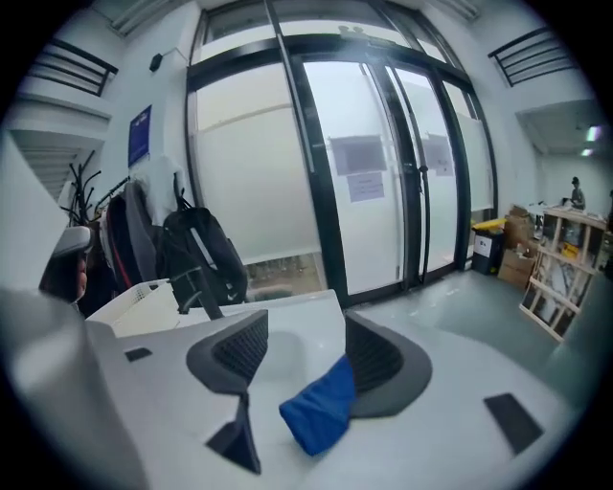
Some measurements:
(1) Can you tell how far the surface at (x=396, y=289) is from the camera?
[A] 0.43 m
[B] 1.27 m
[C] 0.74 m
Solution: B
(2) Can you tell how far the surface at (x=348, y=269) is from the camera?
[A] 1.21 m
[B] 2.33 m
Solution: A
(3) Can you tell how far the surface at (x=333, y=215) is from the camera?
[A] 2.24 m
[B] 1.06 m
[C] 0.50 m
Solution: B
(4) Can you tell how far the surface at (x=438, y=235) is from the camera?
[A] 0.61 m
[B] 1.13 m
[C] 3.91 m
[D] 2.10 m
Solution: B
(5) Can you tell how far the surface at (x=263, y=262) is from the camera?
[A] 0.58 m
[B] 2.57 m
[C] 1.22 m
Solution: C
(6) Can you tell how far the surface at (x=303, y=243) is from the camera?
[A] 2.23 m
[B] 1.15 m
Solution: B
